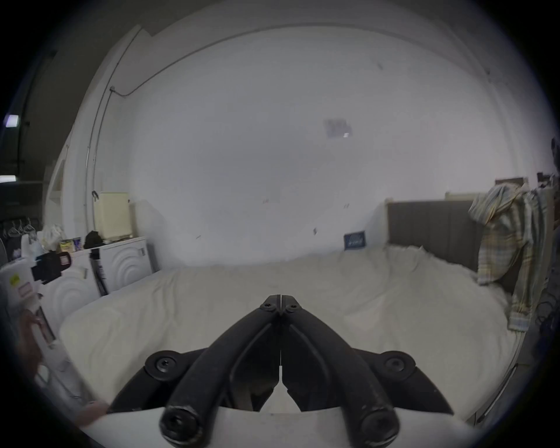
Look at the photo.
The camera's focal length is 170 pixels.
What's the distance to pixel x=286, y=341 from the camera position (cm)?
7.9 cm

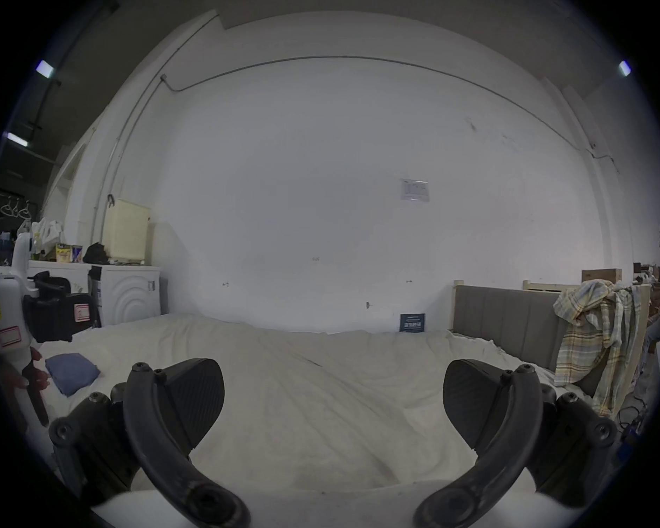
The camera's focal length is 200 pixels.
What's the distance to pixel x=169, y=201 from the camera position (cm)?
135.1 cm

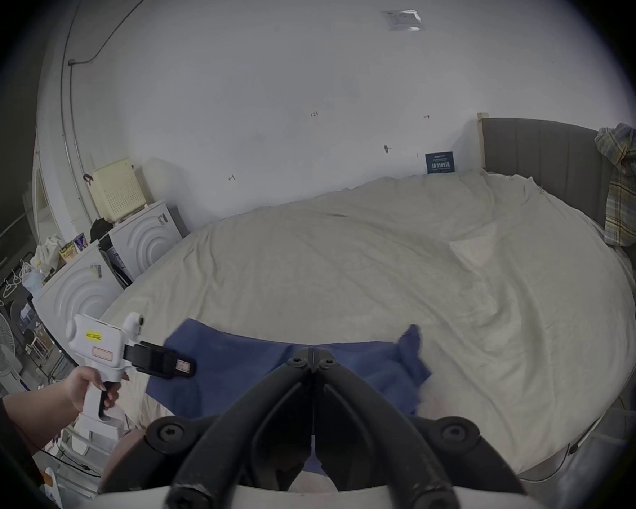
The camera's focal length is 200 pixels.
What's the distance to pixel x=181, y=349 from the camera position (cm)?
28.8 cm

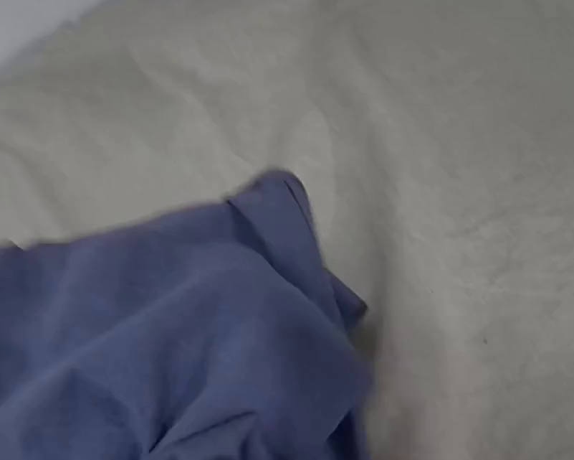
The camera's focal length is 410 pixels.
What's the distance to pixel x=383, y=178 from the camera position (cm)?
17.9 cm

